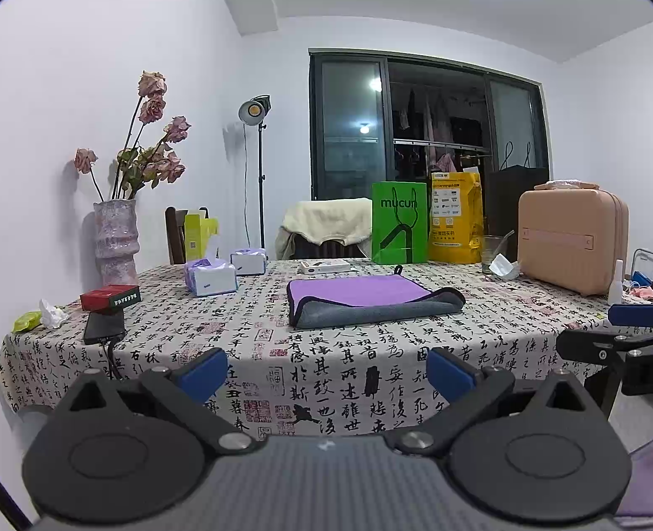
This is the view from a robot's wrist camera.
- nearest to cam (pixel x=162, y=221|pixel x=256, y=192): Pixel x=162, y=221
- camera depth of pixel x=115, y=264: 0.67 metres
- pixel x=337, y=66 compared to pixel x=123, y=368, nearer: Pixel x=123, y=368
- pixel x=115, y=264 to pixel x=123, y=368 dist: 0.44 metres
